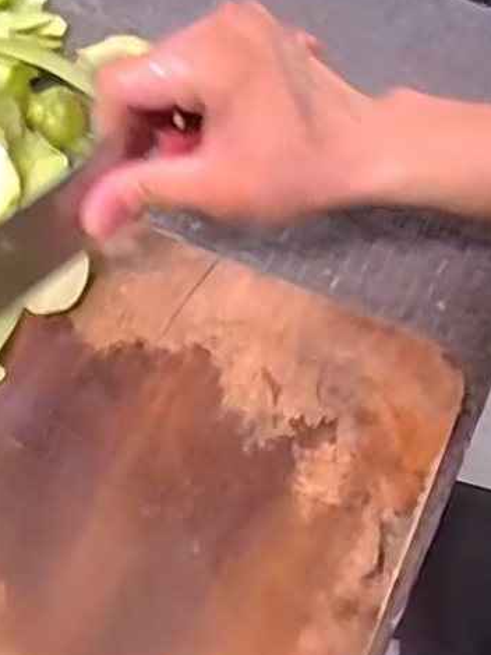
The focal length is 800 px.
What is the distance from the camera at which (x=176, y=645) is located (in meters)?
0.313

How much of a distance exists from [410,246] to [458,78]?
15.8cm

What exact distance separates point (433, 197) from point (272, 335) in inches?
3.85

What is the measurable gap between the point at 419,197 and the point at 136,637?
0.227m

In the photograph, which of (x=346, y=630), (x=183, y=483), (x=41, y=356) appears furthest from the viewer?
(x=41, y=356)

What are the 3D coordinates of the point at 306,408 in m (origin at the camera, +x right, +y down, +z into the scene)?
(0.028, 0.039, 0.372)

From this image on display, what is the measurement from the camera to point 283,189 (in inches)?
13.80

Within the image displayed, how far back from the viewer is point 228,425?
370mm

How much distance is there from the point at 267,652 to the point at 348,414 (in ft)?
0.380

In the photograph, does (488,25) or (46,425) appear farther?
(488,25)

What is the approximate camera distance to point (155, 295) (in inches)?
15.95

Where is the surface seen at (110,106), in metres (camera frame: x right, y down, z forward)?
(-0.055, -0.089, 0.336)

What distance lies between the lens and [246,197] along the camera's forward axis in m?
0.352

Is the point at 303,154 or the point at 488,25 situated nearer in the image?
the point at 303,154

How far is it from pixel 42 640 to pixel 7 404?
11.2 cm

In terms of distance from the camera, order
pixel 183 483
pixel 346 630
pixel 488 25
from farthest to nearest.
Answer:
1. pixel 488 25
2. pixel 183 483
3. pixel 346 630

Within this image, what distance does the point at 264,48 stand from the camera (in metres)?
0.338

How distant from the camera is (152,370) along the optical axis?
0.382 metres

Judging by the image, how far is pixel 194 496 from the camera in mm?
347

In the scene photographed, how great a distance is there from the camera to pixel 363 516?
0.345 meters

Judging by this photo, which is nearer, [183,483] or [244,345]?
[183,483]

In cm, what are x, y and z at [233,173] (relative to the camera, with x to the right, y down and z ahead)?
(-0.5, -6.4, 34.7)

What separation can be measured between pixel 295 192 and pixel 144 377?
0.111 metres
